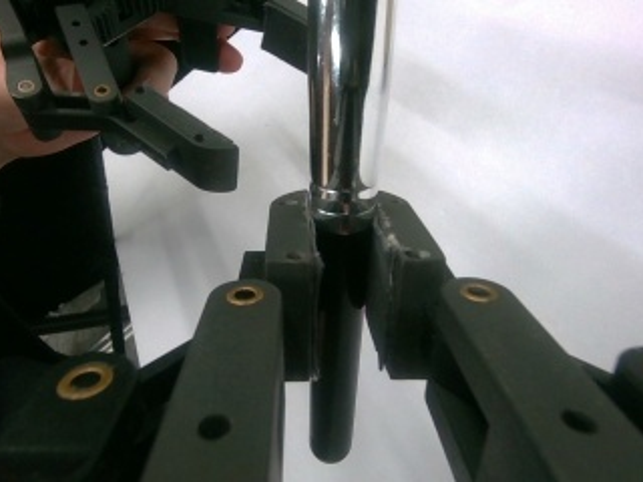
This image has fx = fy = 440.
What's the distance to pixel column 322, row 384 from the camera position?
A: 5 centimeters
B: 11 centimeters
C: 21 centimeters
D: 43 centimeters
B: 11 centimeters

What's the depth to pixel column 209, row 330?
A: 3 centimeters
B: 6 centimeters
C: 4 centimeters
B: 6 centimeters

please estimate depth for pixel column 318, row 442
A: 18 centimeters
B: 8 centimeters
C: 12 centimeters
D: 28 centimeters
C: 12 centimeters

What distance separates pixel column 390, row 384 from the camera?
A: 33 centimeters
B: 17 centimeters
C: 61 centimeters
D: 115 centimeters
B: 17 centimeters

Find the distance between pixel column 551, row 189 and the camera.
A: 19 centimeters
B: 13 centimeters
A: 19 centimeters

